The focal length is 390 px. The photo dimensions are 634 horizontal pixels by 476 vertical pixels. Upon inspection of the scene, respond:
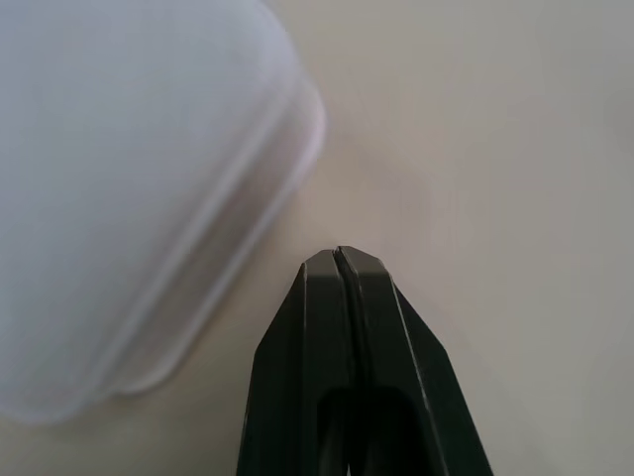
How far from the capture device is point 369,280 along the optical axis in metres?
0.070

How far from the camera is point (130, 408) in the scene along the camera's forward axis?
8.4 cm

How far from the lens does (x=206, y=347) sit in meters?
0.090

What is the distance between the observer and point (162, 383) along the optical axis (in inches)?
3.37

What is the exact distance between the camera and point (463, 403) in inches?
2.21

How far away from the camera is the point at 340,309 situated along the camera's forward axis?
66 mm

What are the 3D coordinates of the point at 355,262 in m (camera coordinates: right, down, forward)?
(0.009, 0.005, 0.079)

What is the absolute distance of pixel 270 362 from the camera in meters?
0.061

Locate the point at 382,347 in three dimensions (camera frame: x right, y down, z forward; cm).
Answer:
(1.1, 1.7, 5.9)

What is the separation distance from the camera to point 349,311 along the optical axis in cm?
6.7

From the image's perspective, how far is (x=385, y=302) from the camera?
6.6cm

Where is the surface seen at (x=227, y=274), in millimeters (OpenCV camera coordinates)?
(-19, 8, 89)
